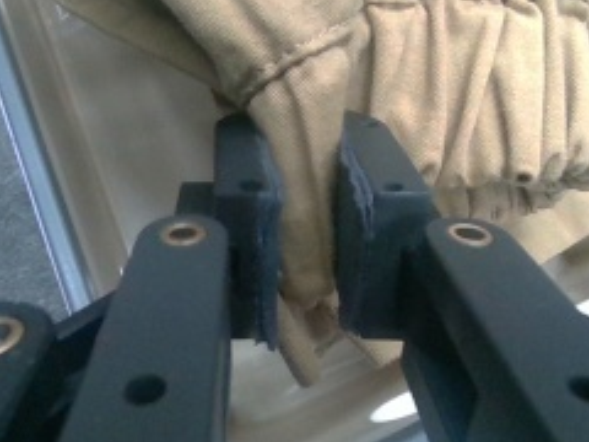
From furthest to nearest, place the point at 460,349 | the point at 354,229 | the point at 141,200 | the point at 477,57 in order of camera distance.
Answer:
the point at 141,200, the point at 477,57, the point at 354,229, the point at 460,349

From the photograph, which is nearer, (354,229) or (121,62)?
(354,229)

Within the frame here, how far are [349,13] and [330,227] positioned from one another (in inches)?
1.61

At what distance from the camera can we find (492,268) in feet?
0.23

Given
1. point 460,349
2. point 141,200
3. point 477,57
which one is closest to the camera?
point 460,349

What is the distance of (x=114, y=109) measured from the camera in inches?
8.32

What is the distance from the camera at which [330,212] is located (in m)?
0.10

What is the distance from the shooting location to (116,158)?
0.673 feet

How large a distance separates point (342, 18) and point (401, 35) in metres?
0.02

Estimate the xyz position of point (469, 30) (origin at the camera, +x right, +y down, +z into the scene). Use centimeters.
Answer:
(3.7, -4.0, 11.3)

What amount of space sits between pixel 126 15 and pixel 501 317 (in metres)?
0.09

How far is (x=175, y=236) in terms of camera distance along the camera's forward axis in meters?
0.07

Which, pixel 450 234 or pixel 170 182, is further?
pixel 170 182

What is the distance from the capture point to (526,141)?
0.11 metres

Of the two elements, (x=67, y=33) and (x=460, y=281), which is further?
(x=67, y=33)

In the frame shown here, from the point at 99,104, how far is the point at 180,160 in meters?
0.04

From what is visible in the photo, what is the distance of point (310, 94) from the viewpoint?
3.83 inches

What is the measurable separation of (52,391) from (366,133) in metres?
0.07

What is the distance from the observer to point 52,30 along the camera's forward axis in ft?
0.71

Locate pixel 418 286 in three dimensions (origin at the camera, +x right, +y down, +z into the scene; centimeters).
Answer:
(1.8, 0.9, 7.9)

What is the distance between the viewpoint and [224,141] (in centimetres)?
9.7

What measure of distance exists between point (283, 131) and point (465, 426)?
57 millimetres

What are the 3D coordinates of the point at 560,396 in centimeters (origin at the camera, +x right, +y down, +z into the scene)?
(2.4, 1.6, 5.1)
